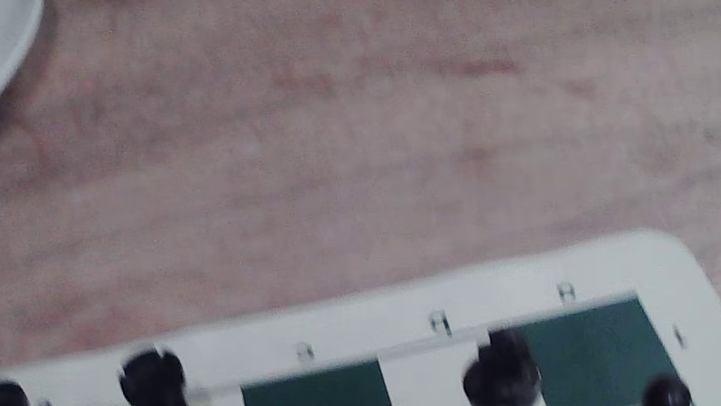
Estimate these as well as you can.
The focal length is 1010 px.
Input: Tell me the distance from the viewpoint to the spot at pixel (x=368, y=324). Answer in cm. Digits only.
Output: 27.6
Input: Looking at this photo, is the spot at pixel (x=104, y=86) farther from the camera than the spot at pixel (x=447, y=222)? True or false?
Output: True
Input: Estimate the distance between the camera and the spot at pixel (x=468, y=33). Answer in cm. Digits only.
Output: 38.4
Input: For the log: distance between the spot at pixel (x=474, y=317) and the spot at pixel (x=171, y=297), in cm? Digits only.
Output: 8.9
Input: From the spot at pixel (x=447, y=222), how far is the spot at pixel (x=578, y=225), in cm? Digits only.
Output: 4.0
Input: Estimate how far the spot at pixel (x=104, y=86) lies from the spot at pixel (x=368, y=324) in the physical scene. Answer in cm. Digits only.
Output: 16.8
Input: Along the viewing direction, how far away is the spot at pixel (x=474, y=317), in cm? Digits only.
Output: 27.3
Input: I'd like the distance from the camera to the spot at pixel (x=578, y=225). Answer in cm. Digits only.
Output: 29.8
